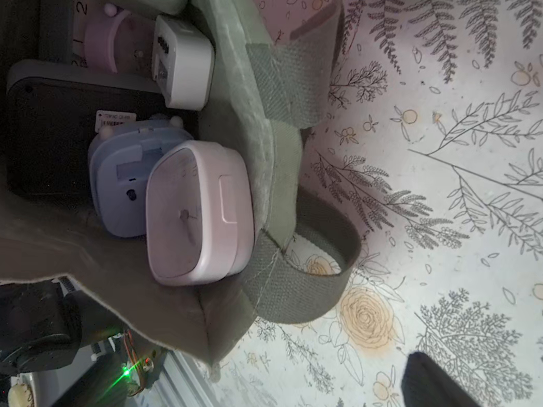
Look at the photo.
(1) Point (271, 222) from the light blue clock seen at (116, 176), distance?
(A) 12.3 cm (B) 124.5 cm (C) 57.5 cm (D) 26.6 cm
Solution: A
(2) Which one is closer up, point (271, 222) or the light blue clock seen at (116, 176)?
(A) the light blue clock seen at (116, 176) (B) point (271, 222)
Solution: B
(3) Looking at this photo, what's the depth of point (160, 363)?
(A) 41.3 cm (B) 105.5 cm (C) 25.9 cm (D) 66.0 cm
Solution: A
(4) How far is point (216, 403) from me, looking through this camera?
(A) 35.7 cm (B) 55.6 cm
Solution: A
(5) How far is point (319, 151) from where the picture was taken?
(A) 12.4 cm (B) 25.6 cm (C) 8.6 cm (D) 17.8 cm
Solution: B
(6) What's the camera depth reading for point (191, 392)?
(A) 24.6 cm (B) 38.3 cm
Solution: B
(7) From where the camera sits, does point (438, 192) lie nearer than point (112, 85)?
(A) No (B) Yes
Solution: B
